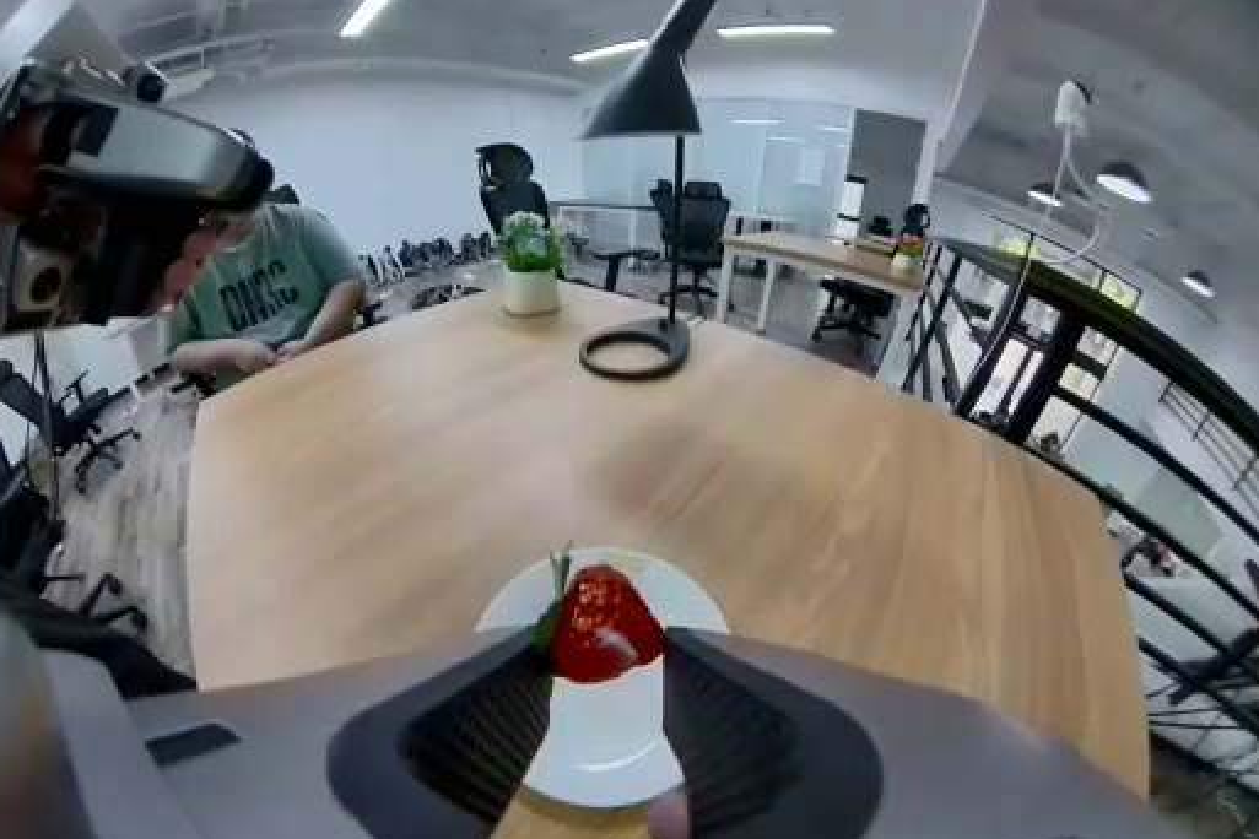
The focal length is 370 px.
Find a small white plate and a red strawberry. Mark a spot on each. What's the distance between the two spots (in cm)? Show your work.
Small white plate: at (609, 749), depth ≈ 16.2 cm
Red strawberry: at (602, 626), depth ≈ 8.5 cm
Offset across the image ≈ 11.3 cm
Depth offset = 16.2 − 8.5 = 7.7 cm
Total distance = √(offset across the image² + depth offset²) = √(11.3² + 7.7²) = 13.7 cm
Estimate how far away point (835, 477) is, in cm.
32.8
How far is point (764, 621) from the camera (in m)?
0.22
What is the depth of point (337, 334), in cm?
85.5
